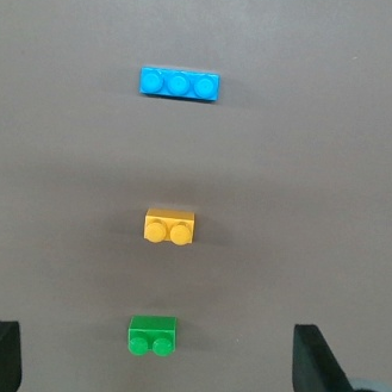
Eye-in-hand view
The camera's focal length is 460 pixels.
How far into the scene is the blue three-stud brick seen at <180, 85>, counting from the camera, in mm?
550 millimetres
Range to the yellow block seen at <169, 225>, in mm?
592 millimetres
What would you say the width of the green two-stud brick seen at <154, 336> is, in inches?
2.5 inches
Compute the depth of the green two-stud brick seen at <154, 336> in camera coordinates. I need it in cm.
62.4 centimetres
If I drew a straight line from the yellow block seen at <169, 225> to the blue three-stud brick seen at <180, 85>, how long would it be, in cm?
17.9 centimetres
